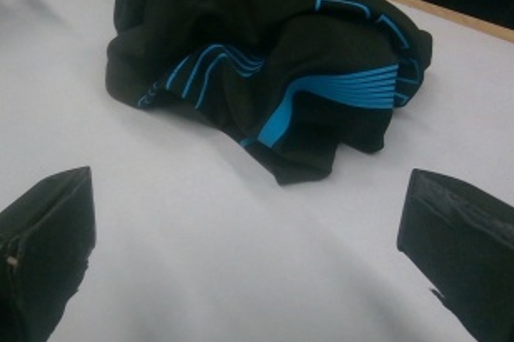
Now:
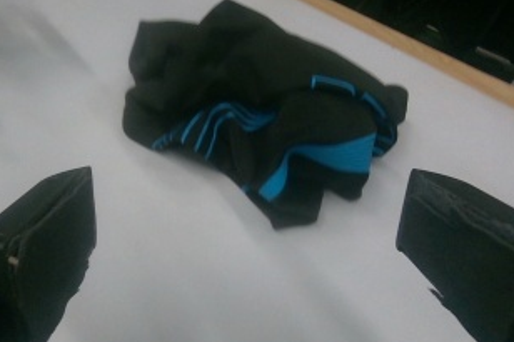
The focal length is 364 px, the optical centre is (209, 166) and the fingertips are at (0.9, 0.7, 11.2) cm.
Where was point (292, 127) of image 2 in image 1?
[294, 55]
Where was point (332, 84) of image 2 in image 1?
[342, 3]
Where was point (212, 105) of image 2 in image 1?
[203, 48]
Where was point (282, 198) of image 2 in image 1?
[285, 143]
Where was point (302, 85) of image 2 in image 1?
[305, 9]
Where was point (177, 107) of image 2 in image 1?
[162, 52]
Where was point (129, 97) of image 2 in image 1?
[111, 50]
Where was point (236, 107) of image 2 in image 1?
[230, 50]
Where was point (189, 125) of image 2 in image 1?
[175, 70]
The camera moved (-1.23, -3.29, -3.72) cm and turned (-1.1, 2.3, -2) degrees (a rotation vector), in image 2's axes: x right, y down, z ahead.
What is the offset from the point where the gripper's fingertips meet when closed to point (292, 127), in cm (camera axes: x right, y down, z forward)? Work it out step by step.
Same point in image 1: (294, 55)
Lens distortion: small
Corrected for the turn = (294, 55) rotated by (1.1, -2.3, 2) degrees = (283, 51)
Shift in y = 51 - 127 = -76 px
Pixels from centre = 51 - 166 = -115 px
Depth = (focal length * move down - pixels from centre * move ahead) / shift = (364 * (-3.29) - (-115) * (-3.72)) / (-76) = (-1197.56 - 427.8) / (-76) = -1625.36 / (-76) = 21.4 cm
Right of the camera = (x - centre x) * depth / focal length = (292 - 209) * 21.4 / 364 = 4.9 cm
Down from the camera = (y - centre y) * depth / focal length = (127 - 166) * 21.4 / 364 = -2.3 cm
Offset = (right, down, depth) - fingertips = (4.9, -2.3, 21.4) - (0.9, 0.7, 11.2) = (4.0, -3.0, 10.2) cm
Between the fingers? no
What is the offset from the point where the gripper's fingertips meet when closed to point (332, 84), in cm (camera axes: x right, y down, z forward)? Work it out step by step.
Same point in image 1: (342, 3)
Lens distortion: small
Corrected for the turn = (342, 3) rotated by (1.1, -2.3, 2) degrees = (332, 1)
Shift in y = 1 - 84 = -83 px
Pixels from centre = 1 - 166 = -165 px
Depth = (focal length * move down - pixels from centre * move ahead) / shift = (364 * (-3.29) - (-165) * (-3.72)) / (-83) = (-1197.56 - 613.8) / (-83) = -1811.36 / (-83) = 21.8 cm
Right of the camera = (x - centre x) * depth / focal length = (332 - 209) * 21.8 / 364 = 7.4 cm
Down from the camera = (y - centre y) * depth / focal length = (84 - 166) * 21.8 / 364 = -4.9 cm
Offset = (right, down, depth) - fingertips = (7.4, -4.9, 21.8) - (0.9, 0.7, 11.2) = (6.5, -5.6, 10.6) cm
Between the fingers? no
